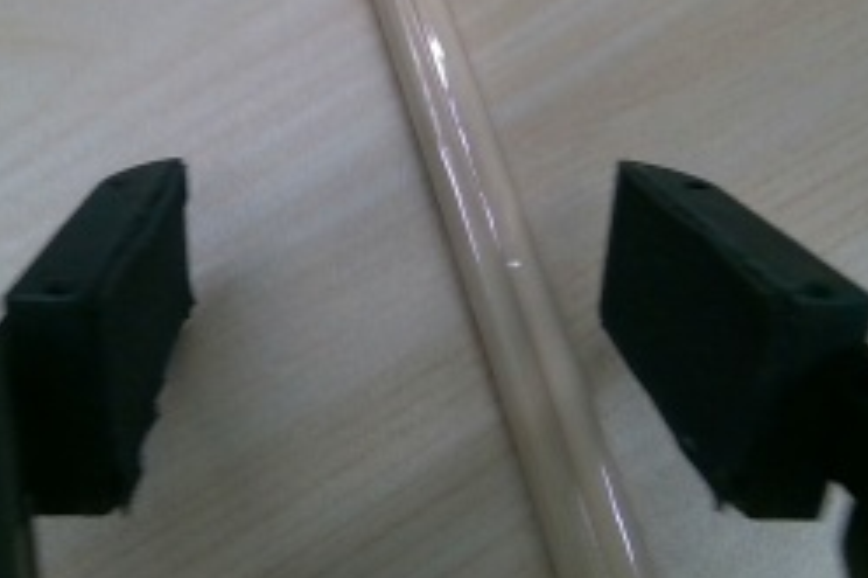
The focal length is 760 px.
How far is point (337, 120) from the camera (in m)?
0.125
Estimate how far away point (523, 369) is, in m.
0.106
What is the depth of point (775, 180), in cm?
12.2
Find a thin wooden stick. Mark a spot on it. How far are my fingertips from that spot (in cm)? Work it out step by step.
Where the fingertips would meet: pixel (397, 229), depth: about 11.4 cm
Thin wooden stick: pixel (596, 558), depth: about 9.4 cm
Ahead = object depth - fingertip depth = 9.4 - 11.4 = -2.0 cm
Right of the fingertips: about 2.3 cm
Down from the fingertips: about 4.0 cm
Total distance = sqrt(ahead^2 + right^2 + down^2) = sqrt((-2.0)^2 + 2.3^2 + 4.0^2) = 5.0 cm
